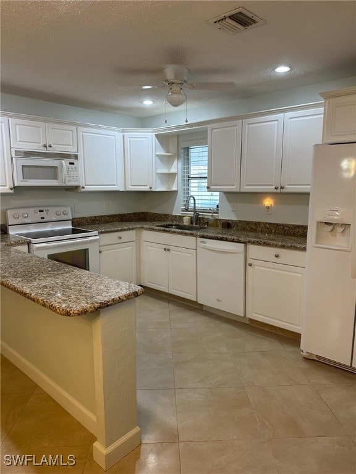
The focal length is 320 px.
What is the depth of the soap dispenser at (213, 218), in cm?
412.5
